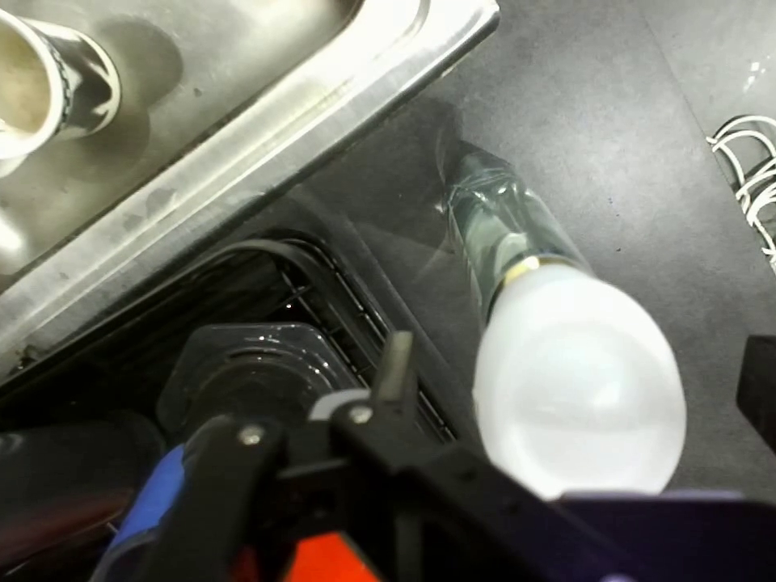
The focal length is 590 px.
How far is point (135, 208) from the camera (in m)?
0.317
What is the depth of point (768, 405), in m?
0.145
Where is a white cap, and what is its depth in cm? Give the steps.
Position in the image: (579, 402)
Edge pixels: (475, 385), (678, 374)
Apparent size = √((678 − 475)² + (385 − 374)²) = 203 px
Actual size ≈ 4.8 cm
Distance = focal length × actual size / apparent size = 590 × 4.8 / 203 = 14.0 cm
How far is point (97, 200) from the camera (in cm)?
43.8
